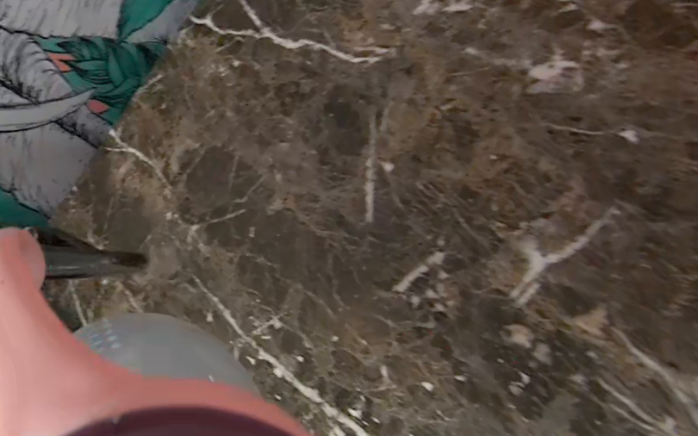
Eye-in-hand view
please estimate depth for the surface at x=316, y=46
I'd say 21.3 inches.
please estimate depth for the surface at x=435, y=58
I'd say 18.7 inches.
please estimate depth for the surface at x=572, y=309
I'd say 14.8 inches.
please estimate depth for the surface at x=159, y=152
I'd say 23.9 inches.
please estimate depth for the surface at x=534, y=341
I'd say 14.9 inches.
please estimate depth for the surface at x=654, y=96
I'd say 15.6 inches.
